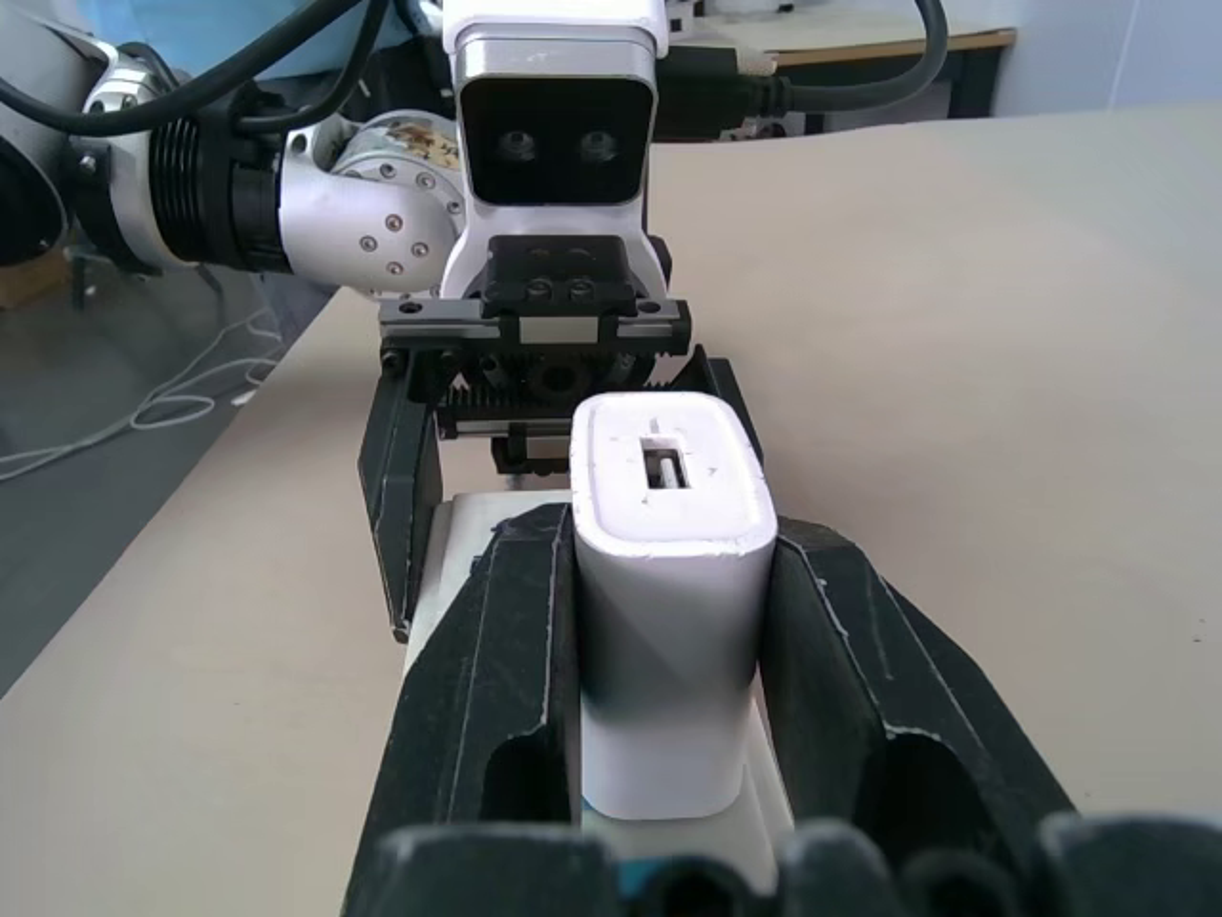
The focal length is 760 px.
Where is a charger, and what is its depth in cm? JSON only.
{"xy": [669, 564], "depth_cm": 7.9}
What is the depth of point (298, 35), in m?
0.169
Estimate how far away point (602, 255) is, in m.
0.185
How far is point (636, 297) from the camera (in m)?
0.188
